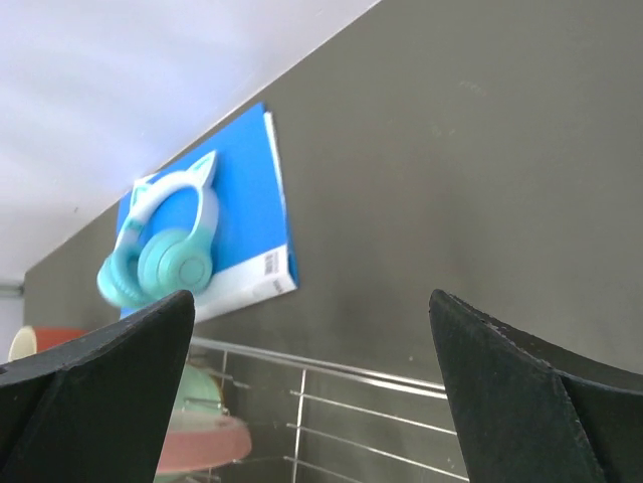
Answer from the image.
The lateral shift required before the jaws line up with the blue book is 0.07 meters to the left.
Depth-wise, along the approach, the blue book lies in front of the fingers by 0.21 meters.
